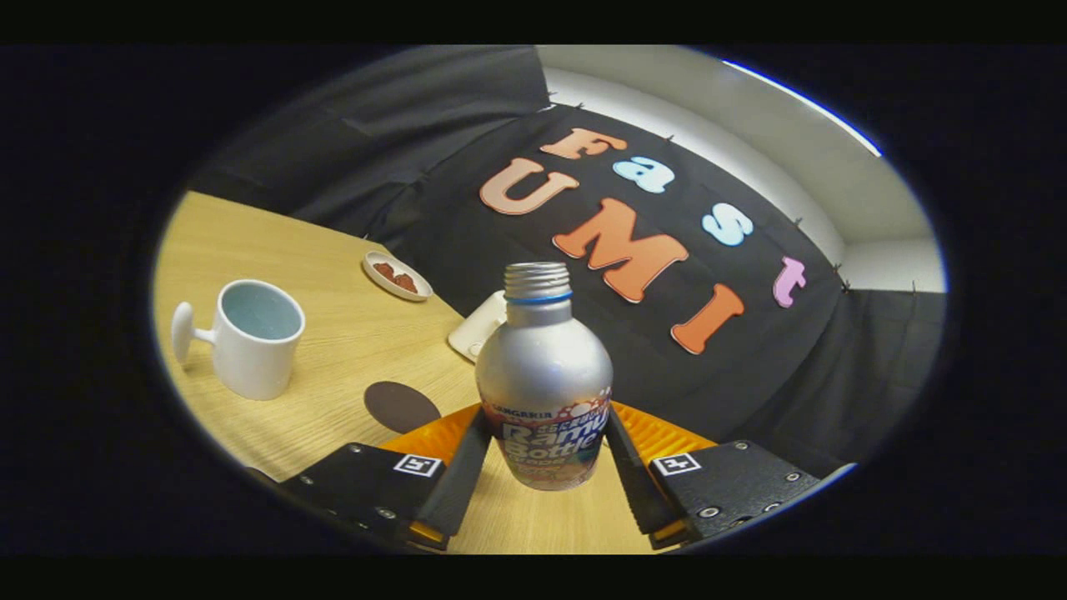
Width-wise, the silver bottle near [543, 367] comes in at 6.2 cm.
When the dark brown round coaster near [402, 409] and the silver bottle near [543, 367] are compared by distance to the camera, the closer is the silver bottle.
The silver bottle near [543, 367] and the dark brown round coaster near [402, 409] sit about 24.3 cm from each other.
